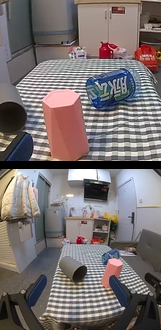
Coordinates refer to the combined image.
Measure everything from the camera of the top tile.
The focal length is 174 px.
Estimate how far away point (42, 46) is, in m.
2.036
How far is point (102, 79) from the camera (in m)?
0.356
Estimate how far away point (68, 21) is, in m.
1.906
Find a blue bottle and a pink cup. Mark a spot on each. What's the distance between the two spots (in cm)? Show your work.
Blue bottle: pixel (113, 87), depth ≈ 35.7 cm
Pink cup: pixel (66, 124), depth ≈ 22.2 cm
Offset in the image plane ≈ 8.2 cm
Depth offset = 35.7 - 22.2 = 13.5 cm
Total distance = √(offset in the image plane² + depth offset²) = √(8.2² + 13.5²) = 15.8 cm
